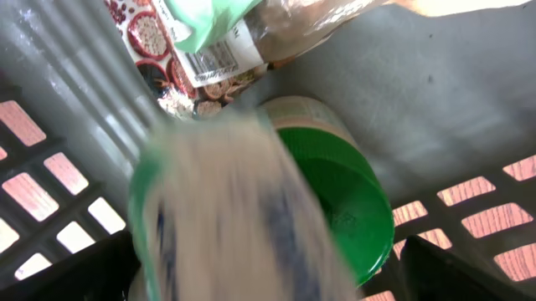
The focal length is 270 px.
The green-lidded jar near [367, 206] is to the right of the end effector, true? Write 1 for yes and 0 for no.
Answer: 1
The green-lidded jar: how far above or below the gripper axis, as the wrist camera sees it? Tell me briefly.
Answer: It's 1.7 cm up.
